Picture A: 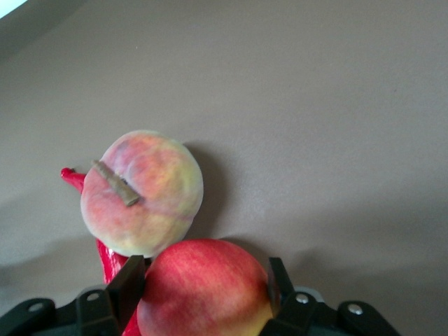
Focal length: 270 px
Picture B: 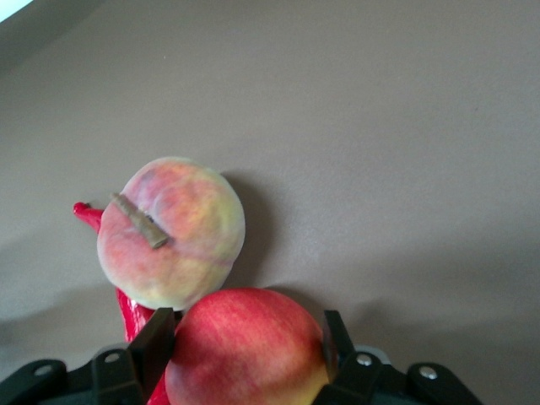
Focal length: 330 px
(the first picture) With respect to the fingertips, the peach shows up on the left side of the frame.
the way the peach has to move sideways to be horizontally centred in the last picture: right.
